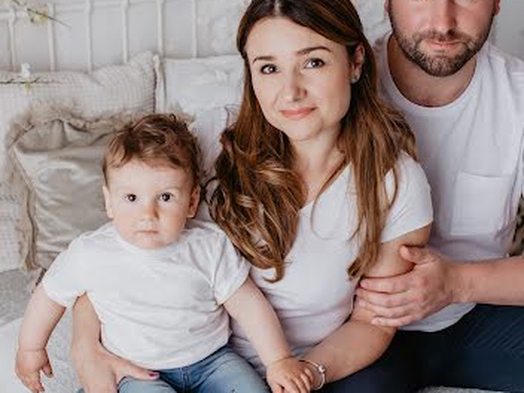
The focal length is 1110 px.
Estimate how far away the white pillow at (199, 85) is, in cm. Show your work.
Edge pixels: (156, 86), (242, 85)
Physical span ≈ 20.8 cm
Span in pixels = sqrt((242 - 156)^2 + (86 - 85)^2) = 86 px
Distance = focal length * physical span / span in pixels = 1110 * 20.8 / 86 = 268.5 cm
